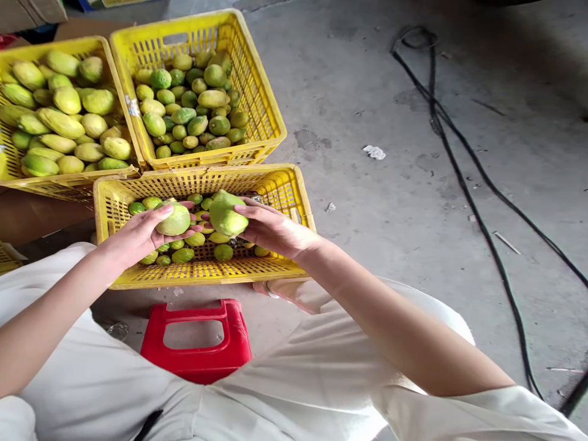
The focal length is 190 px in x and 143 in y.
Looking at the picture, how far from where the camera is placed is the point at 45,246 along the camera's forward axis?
1.265ft

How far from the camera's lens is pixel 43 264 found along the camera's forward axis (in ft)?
0.596

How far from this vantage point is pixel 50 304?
109 mm

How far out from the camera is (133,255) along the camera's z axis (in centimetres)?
17.7

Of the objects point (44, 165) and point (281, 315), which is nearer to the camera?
point (44, 165)

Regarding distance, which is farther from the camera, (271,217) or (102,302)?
(102,302)

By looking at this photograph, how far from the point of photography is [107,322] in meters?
0.455

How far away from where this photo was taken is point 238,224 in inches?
9.45

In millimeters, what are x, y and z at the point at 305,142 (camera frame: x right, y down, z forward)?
(37, -383, 820)

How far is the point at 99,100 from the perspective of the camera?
1.028ft

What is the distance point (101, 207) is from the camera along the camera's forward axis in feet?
0.990

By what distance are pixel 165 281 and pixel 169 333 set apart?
417mm

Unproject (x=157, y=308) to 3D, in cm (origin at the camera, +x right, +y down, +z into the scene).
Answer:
(-42.0, 40.3, 52.5)

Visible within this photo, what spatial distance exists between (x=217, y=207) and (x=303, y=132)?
2.396 feet

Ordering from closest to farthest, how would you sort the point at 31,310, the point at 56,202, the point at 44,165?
the point at 31,310, the point at 44,165, the point at 56,202

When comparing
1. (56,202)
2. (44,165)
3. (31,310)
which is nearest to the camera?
(31,310)

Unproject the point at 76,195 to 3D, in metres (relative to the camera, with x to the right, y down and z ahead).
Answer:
(-0.650, -0.114, 0.384)

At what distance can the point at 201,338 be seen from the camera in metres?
0.606

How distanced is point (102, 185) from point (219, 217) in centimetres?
36.9

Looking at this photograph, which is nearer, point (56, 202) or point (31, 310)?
point (31, 310)

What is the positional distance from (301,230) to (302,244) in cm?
2.3

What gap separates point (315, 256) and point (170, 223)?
0.583ft

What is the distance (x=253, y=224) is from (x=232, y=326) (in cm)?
44.6
